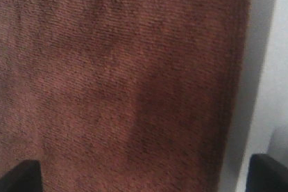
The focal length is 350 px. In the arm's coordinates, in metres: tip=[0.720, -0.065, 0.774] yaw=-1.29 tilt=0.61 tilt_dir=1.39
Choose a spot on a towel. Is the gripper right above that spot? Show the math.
Towel: at (107, 97)
Going straight down, the gripper lands at: (174, 163)
Gap right in the picture ≈ -0.036 m
Gap up in the picture ≈ 0.024 m
Picture right, in the arm's axes = (cos(yaw), sin(yaw)) = (cos(-1.29), sin(-1.29)) = (0.277, -0.961)
Picture up, in the arm's axes = (-sin(yaw), cos(yaw)) = (0.961, 0.277)
Move = gap right * picture right + gap up * picture up = -0.036 * (0.277, -0.961) + 0.024 * (0.961, 0.277) = (0.013, 0.041) m
New position = tip + move = (0.720, -0.065) + (0.013, 0.041) = (0.733, -0.024) m
Distance to move = sqrt(0.013^2 + 0.041^2) = 0.043 m
Lined up (within 0.02 m)? 0.043 >= 0.02, so no
